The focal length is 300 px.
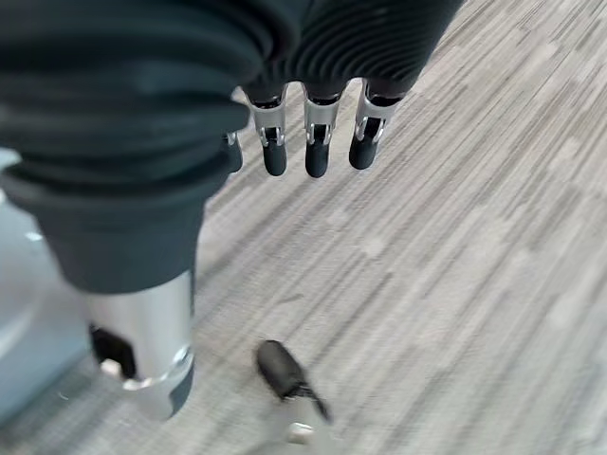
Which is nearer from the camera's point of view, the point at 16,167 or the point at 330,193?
the point at 16,167

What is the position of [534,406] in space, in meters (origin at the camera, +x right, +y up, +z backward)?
(0.456, -0.307, -0.550)

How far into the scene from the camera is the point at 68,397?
0.550m

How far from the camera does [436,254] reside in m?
0.648

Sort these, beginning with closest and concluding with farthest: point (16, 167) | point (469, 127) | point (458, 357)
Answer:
point (16, 167)
point (458, 357)
point (469, 127)

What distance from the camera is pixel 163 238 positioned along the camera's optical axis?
0.206 ft

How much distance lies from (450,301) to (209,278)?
50.1 centimetres

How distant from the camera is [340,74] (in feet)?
0.288

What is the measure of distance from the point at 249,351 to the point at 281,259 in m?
0.193

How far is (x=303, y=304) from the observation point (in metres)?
0.606

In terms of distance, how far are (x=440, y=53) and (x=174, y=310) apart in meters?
1.048

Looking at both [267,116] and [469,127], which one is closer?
[267,116]

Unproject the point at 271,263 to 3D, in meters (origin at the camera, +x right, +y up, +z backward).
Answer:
(-0.035, -0.047, -0.637)

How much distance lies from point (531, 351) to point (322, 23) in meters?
0.745

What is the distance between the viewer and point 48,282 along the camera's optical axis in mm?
408

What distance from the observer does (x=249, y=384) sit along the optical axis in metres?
0.551

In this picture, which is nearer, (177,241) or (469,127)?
(177,241)

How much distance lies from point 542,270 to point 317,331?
1.628 ft

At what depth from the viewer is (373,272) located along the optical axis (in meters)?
0.630

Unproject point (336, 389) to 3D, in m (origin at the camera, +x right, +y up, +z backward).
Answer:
(0.088, -0.273, -0.552)

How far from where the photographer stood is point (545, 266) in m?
0.637

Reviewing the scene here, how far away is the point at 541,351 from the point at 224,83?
2.532 feet

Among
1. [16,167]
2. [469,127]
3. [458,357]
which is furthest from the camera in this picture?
[469,127]
